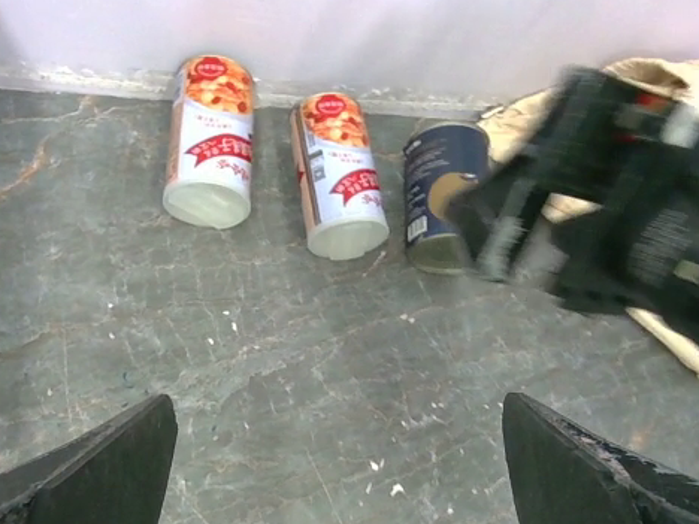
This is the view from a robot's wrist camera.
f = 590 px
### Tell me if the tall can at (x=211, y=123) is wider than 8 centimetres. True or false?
false

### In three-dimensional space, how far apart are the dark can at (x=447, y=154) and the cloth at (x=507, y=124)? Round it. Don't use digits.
thirteen centimetres

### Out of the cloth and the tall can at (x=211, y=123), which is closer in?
the tall can

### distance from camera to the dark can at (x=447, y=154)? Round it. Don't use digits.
forty-eight centimetres

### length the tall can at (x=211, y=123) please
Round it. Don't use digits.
thirteen centimetres

